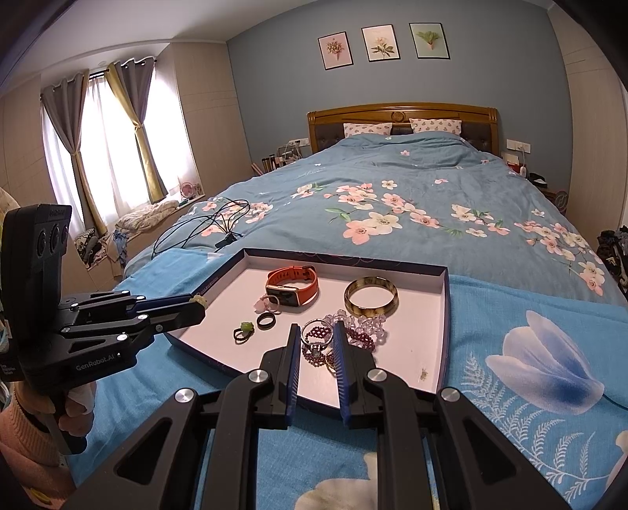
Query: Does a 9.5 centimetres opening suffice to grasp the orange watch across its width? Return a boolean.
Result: true
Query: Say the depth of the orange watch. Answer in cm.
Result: about 27.7 centimetres
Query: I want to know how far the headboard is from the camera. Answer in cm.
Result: about 204.4 centimetres
